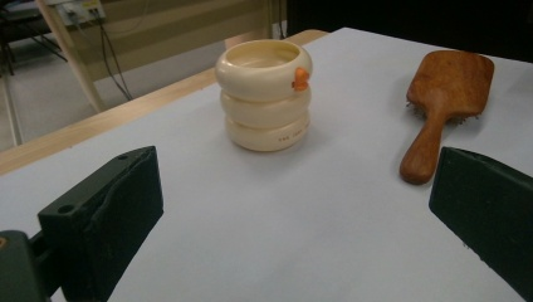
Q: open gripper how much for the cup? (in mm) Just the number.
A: 97
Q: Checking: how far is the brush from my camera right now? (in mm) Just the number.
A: 312
